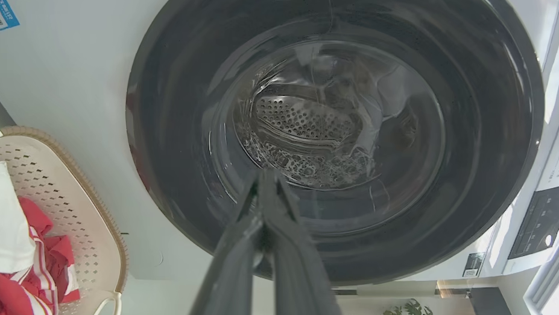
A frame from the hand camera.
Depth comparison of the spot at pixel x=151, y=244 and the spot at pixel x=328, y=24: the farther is the spot at pixel x=151, y=244.
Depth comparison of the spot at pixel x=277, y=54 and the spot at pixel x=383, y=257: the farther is the spot at pixel x=383, y=257.
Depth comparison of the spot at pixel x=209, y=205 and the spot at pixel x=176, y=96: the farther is the spot at pixel x=209, y=205.
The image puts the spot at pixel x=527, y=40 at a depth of 269 mm.
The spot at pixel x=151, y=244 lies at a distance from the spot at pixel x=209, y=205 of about 205 mm.
